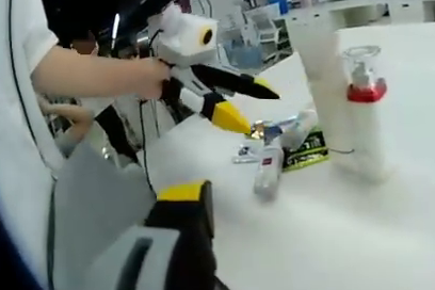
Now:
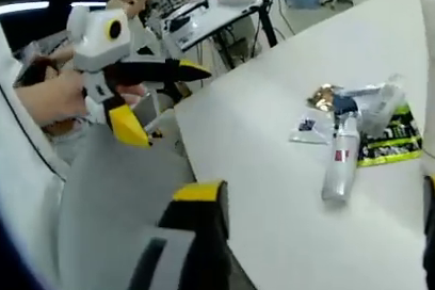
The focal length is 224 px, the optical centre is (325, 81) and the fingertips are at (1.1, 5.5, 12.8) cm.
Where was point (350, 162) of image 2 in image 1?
[274, 167]
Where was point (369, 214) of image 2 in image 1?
[294, 205]
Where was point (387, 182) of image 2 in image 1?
[306, 180]
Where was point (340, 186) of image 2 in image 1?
[265, 182]
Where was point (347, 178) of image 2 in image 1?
[271, 177]
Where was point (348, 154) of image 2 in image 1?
[272, 161]
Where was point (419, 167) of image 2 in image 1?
[332, 165]
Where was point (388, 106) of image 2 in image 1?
[302, 125]
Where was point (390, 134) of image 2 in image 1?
[308, 146]
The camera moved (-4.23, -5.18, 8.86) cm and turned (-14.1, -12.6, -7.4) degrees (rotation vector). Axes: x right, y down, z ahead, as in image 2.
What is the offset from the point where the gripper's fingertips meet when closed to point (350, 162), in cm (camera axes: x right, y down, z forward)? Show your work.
Same point in image 1: (274, 167)
Lens distortion: small
Without the rotation = (274, 167) rotated by (14.1, 12.6, 7.4) degrees = (319, 103)
Parallax in y = 103 − 162 = -59 px
Pixels from centre = 103 − 81 = 22 px
Depth = (focal length × move down − pixels from centre × move ahead) / parallax = (224 × (-5.18) − 22 × 8.86) / (-59) = (-1160.32 − 194.92) / (-59) = -1355.24 / (-59) = 23.0 cm
Right of the camera ≈ 2.7 cm
Down from the camera ≈ 8.9 cm
From the fingertips = (right, down, depth) − fingertips = (2.7, 8.9, 23.0) − (1.1, 5.5, 12.8) = (1.6, 3.4, 10.2) cm
Between the fingers? no
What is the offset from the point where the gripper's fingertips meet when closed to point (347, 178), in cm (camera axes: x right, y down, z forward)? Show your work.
Same point in image 1: (271, 177)
Lens distortion: significant, but it mostly cancels in the depth
Without the rotation = (271, 177) rotated by (14.1, 12.6, 7.4) degrees = (316, 111)
Parallax in y = 111 − 178 = -67 px
Pixels from centre = 111 − 81 = 30 px
Depth = (focal length × move down − pixels from centre × move ahead) / parallax = (224 × (-5.18) − 30 × 8.86) / (-67) = (-1160.32 − 265.8) / (-67) = -1426.12 / (-67) = 21.3 cm
Right of the camera ≈ 2.2 cm
Down from the camera ≈ 10.0 cm
From the fingertips = (right, down, depth) − fingertips = (2.2, 10.0, 21.3) − (1.1, 5.5, 12.8) = (1.1, 4.5, 8.5) cm
Between the fingers? no
